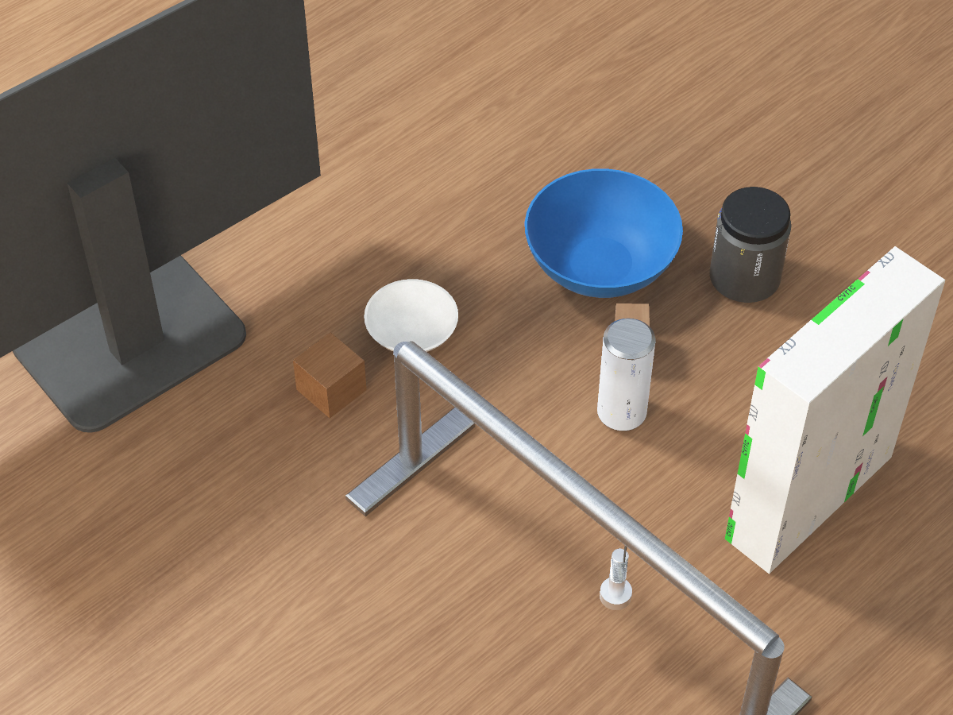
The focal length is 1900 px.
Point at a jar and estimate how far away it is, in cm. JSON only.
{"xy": [750, 245], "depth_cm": 205.5}
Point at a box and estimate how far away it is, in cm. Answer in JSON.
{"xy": [831, 407], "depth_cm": 174.2}
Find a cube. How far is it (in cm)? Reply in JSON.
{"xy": [329, 375], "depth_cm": 200.5}
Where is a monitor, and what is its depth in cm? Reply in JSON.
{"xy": [144, 195], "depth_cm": 195.4}
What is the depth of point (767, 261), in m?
2.073
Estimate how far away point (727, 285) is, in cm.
211.5
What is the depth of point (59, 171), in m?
1.850
